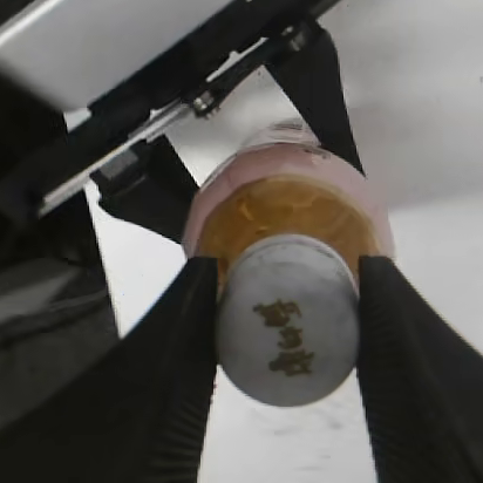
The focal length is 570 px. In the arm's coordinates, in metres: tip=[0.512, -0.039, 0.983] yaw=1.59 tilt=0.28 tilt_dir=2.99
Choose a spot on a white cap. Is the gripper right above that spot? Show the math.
White cap: pixel (287, 322)
Going straight down, the gripper lands at: (290, 300)
Error right in the image: about -0.001 m
Error up in the image: about 0.000 m
Image right, in the arm's axes = (cos(yaw), sin(yaw)) = (cos(1.59), sin(1.59)) = (-0.019, 1.000)
Image up, in the arm's axes = (-sin(yaw), cos(yaw)) = (-1.000, -0.019)
Move = error right * image right + error up * image up = -0.001 * (-0.019, 1.000) + 0.000 * (-1.000, -0.019) = (0.000, -0.001) m
Target = tip + move = (0.512, -0.039) + (0.000, -0.001) = (0.512, -0.040) m
Length of the move = sqrt(0.000^2 + (-0.001)^2) = 0.001 m
Lined up (within 0.02 m)? 0.001 < 0.02, so yes
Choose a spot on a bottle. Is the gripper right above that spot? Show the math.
Bottle: pixel (283, 208)
Going straight down, the gripper lands at: (290, 300)
Error right in the image: about 0.000 m
Error up in the image: about 0.014 m
Image right, in the arm's axes = (cos(yaw), sin(yaw)) = (cos(1.59), sin(1.59)) = (-0.019, 1.000)
Image up, in the arm's axes = (-sin(yaw), cos(yaw)) = (-1.000, -0.019)
Move = error right * image right + error up * image up = 0.000 * (-0.019, 1.000) + 0.014 * (-1.000, -0.019) = (-0.014, 0.000) m
Target = tip + move = (0.512, -0.039) + (-0.014, 0.000) = (0.498, -0.039) m
Length of the move = sqrt((-0.014)^2 + 0.000^2) = 0.014 m
Lined up (within 0.02 m)? 0.014 < 0.02, so yes
